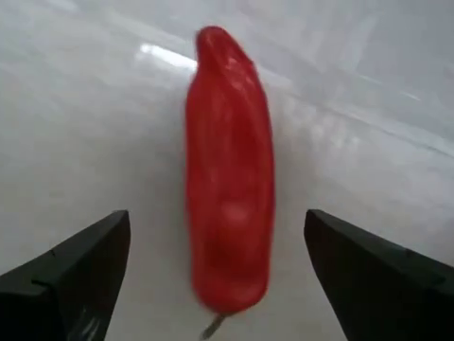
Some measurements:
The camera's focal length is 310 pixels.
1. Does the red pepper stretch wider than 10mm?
yes
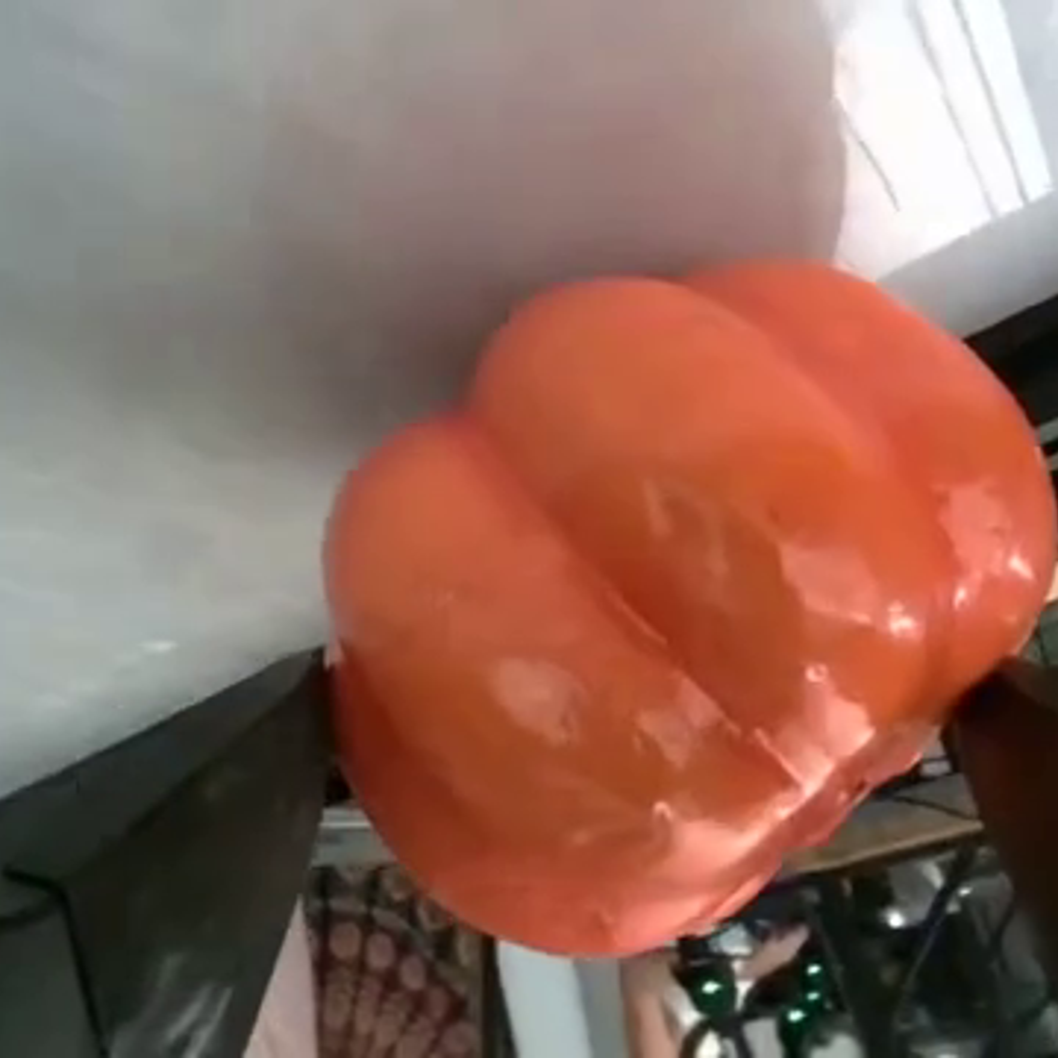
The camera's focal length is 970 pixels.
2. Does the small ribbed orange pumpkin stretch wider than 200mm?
no
